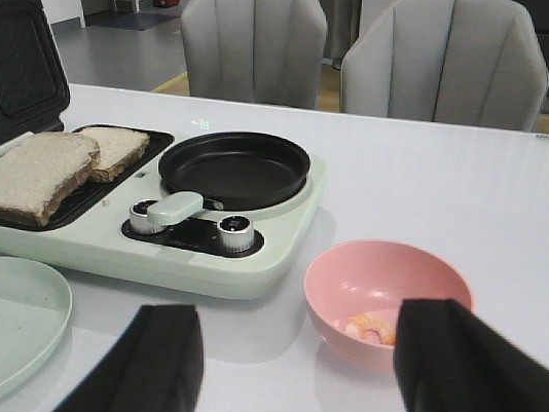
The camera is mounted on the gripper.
Compute the depth of the surface at (214, 228) in camera coordinates.
Looks like 466 millimeters.
nearer the camera? the surface at (522, 79) or the surface at (26, 195)
The surface at (26, 195) is nearer the lens.
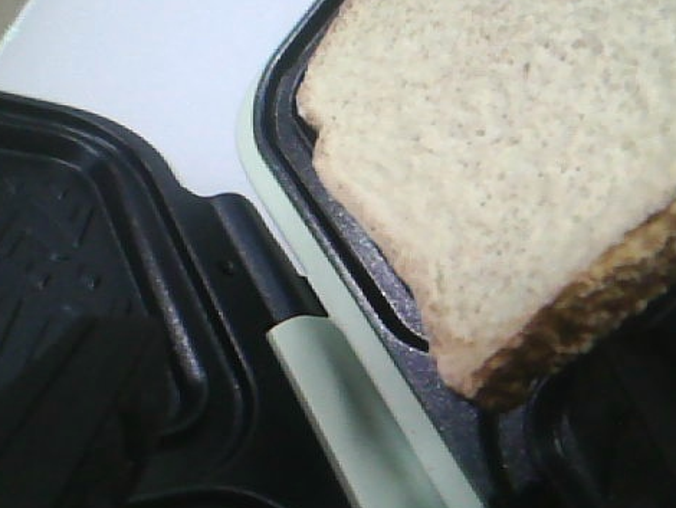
Compute the depth of the surface at (465, 160) in camera coordinates.
Looks like 160 millimeters.
nearer the camera? the surface at (95, 146) or the surface at (650, 269)
The surface at (650, 269) is nearer the lens.
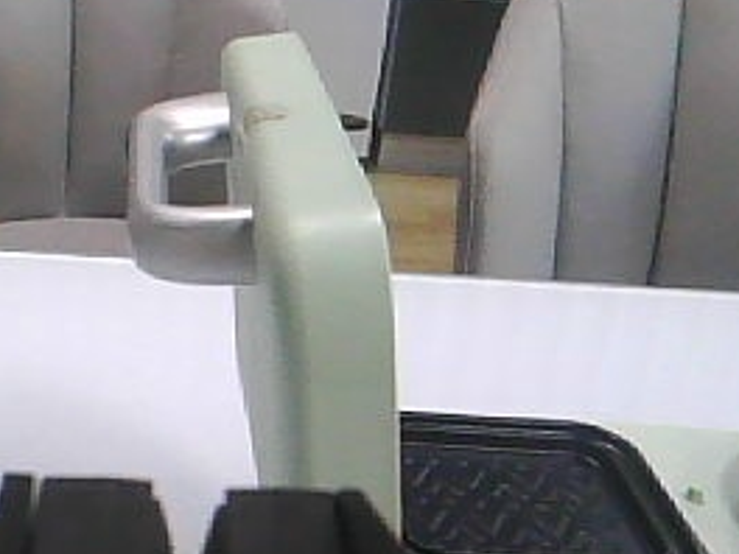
Compute the depth of the surface at (141, 446) in camera coordinates.
Looks like 702 millimeters.
nearer the camera? the surface at (1, 328) or the surface at (331, 353)
The surface at (331, 353) is nearer the lens.
